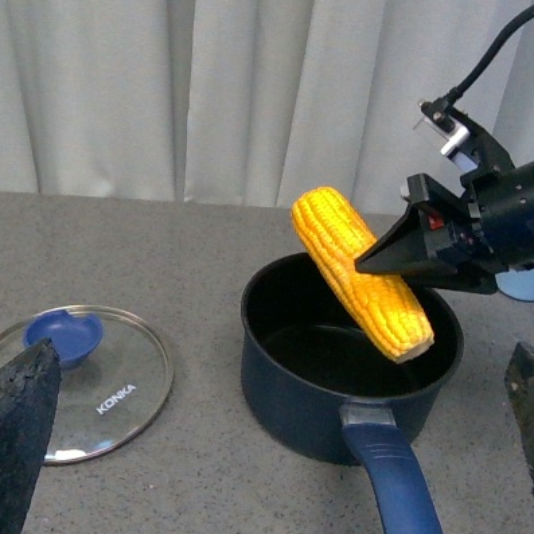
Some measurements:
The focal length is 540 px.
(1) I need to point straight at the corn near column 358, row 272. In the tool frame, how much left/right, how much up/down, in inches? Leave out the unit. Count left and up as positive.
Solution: [-3.1, -4.9]
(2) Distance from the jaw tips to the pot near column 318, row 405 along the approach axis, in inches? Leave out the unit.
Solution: 7.5
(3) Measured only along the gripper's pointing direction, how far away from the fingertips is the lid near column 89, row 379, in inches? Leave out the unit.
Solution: 10.5
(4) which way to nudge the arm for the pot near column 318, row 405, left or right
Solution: right
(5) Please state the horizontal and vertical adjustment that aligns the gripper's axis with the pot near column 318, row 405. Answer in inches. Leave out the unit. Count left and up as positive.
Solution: [-2.0, -8.0]
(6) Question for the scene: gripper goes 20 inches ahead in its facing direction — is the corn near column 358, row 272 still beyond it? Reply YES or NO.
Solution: NO.
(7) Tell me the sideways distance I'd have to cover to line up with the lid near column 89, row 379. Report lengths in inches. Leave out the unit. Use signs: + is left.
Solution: +5.1
